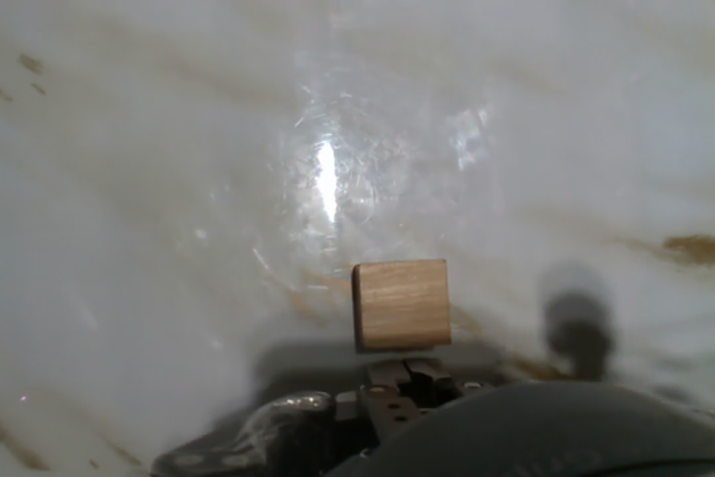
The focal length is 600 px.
Can you estimate how wide the small block actually is (centimetres)?
=> 3.3 cm
Depth to the small block, please. I need it in centimetres.
=> 20.5 cm
